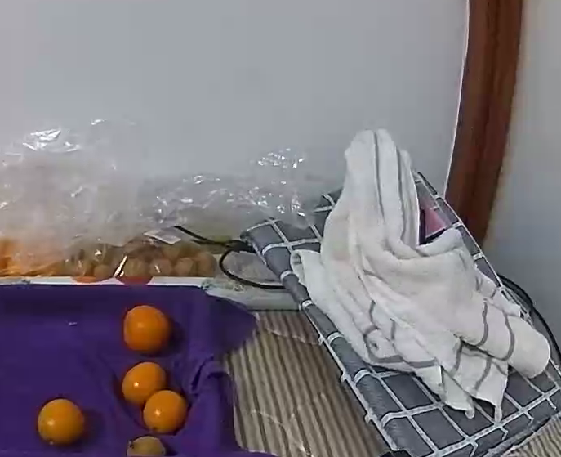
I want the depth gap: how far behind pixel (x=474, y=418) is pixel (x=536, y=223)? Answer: 21.1 cm
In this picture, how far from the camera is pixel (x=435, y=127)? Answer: 66.7 cm
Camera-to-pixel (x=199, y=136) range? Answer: 58.9 cm
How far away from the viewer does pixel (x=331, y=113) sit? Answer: 62.2 cm
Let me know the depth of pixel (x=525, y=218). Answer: 60.2 cm
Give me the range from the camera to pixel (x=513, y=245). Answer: 62.6 cm
